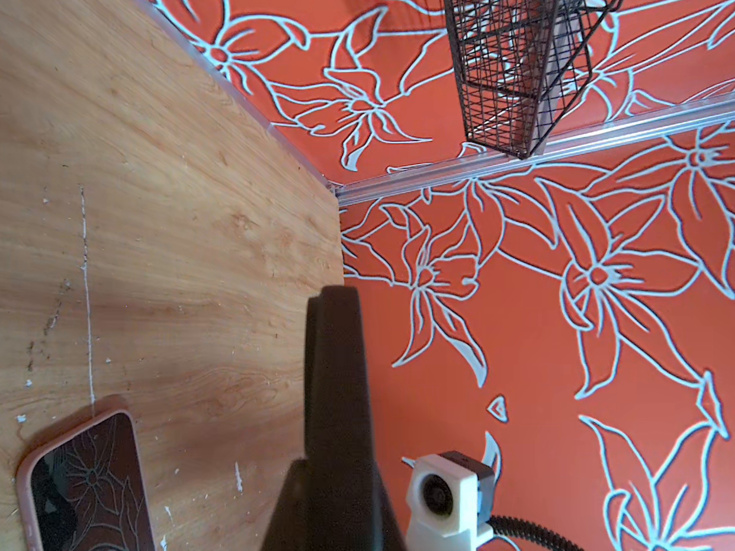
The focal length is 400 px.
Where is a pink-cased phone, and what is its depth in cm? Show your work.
Position in the image: (90, 518)
Edge pixels: (23, 533), (148, 511)
Span in pixels = √((148 − 23)² + (533 − 511)²) = 127 px
Actual span ≈ 7.9 cm
Depth = focal length × actual span / span in pixels = 400 × 7.9 / 127 = 24.9 cm
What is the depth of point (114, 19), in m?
0.342
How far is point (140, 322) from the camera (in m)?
0.321
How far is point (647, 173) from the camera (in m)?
0.704
